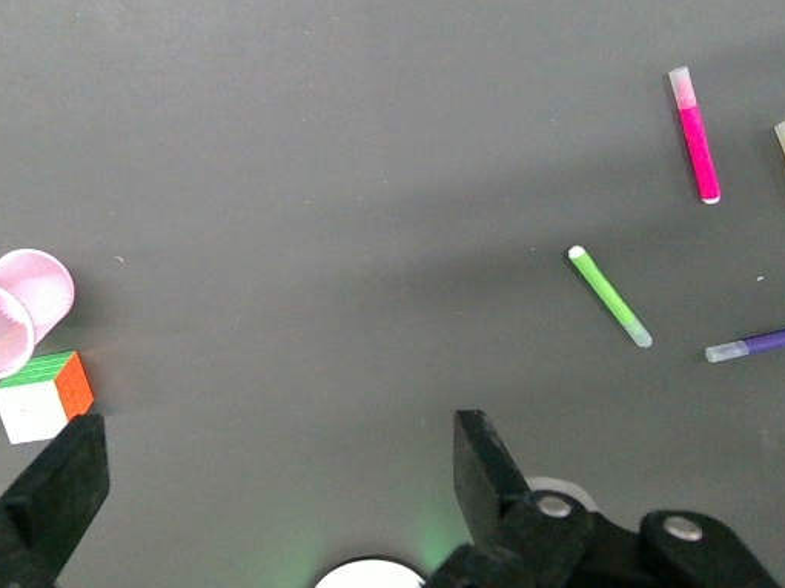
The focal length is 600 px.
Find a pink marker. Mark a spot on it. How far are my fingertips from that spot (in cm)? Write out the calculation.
Where the fingertips would meet: pixel (282, 451), depth ≈ 16.4 cm
Pink marker: pixel (695, 135), depth ≈ 53.6 cm
Ahead = object depth - fingertip depth = 53.6 - 16.4 = 37.2 cm
Right of the fingertips ≈ 35.1 cm
Down from the fingertips ≈ -14.4 cm
Distance = sqrt(ahead^2 + right^2 + down^2) = sqrt(37.2^2 + 35.1^2 + (-14.4)^2) = 53.1 cm
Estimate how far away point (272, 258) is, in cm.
58.0
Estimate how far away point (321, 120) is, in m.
0.543
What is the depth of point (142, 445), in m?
0.638
